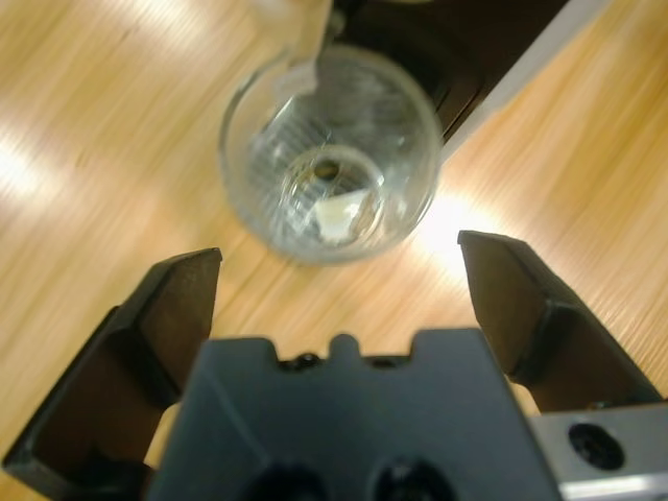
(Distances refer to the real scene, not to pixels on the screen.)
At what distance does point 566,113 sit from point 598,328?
215 millimetres

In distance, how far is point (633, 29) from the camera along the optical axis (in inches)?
8.43

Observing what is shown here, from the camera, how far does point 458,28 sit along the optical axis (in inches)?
3.04

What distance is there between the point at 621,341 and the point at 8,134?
1.451ft

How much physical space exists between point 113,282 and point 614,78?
0.37 m

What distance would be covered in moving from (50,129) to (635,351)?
16.75 inches

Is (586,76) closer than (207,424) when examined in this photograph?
No

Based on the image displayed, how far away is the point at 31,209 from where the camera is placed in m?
0.20

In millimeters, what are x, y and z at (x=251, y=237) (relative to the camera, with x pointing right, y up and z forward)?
(-60, 22, 206)

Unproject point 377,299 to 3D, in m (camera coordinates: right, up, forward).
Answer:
(0.024, -0.019, 0.207)

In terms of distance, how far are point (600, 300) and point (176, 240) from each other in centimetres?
28.9

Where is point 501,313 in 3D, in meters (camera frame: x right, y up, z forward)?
(0.047, -0.013, 0.091)

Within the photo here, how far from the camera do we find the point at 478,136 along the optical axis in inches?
8.27

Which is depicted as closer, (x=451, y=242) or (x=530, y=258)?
(x=530, y=258)

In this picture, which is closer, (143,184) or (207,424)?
(207,424)

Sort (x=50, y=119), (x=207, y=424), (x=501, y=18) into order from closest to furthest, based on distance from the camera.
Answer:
(x=207, y=424), (x=501, y=18), (x=50, y=119)

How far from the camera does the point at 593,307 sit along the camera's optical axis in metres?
0.21

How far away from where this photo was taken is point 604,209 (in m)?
0.21

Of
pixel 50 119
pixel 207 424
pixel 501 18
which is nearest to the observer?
pixel 207 424

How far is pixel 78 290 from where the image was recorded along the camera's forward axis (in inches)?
7.94

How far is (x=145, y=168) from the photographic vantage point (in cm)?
20.4

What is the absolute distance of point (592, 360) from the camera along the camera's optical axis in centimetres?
6.6
